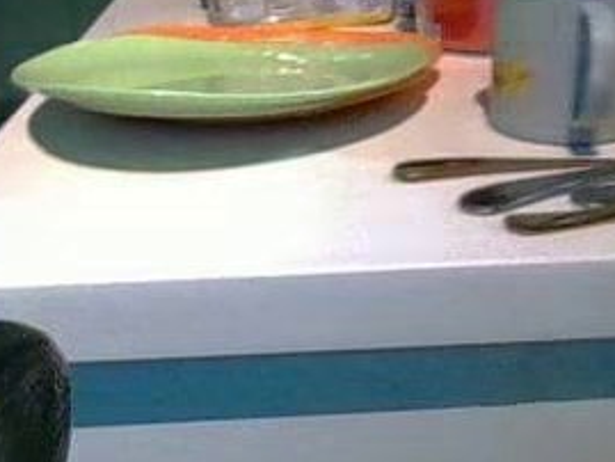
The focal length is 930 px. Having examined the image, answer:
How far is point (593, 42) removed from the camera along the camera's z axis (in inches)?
16.44

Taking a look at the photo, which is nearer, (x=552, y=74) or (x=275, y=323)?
(x=275, y=323)

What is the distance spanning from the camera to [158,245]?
1.184 feet

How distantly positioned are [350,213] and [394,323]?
0.060m

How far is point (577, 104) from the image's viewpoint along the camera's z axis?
43.3cm

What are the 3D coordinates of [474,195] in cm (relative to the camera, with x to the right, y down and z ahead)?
(6.8, -1.4, 38.3)

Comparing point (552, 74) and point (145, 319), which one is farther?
point (552, 74)

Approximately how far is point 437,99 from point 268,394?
23.2 cm

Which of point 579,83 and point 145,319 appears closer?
point 145,319

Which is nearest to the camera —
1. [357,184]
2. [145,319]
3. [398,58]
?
[145,319]

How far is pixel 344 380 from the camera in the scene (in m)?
0.369

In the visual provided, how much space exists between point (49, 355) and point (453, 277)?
0.252m

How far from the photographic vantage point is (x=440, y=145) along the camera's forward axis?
45.6 cm

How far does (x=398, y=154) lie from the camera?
1.469ft

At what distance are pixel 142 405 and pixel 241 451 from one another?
4.6 cm

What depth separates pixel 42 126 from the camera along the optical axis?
51.4 cm

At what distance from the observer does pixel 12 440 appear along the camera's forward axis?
0.083 metres

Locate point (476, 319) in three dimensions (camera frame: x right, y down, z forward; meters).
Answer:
(0.062, 0.033, 0.340)

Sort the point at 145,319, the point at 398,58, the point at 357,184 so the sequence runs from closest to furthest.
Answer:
the point at 145,319 → the point at 357,184 → the point at 398,58

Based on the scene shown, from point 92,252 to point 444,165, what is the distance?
16.0 cm

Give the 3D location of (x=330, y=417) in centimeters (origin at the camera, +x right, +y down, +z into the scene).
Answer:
(0.9, 7.7, 37.7)

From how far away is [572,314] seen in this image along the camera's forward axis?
1.118 ft

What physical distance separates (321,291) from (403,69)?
0.190 metres
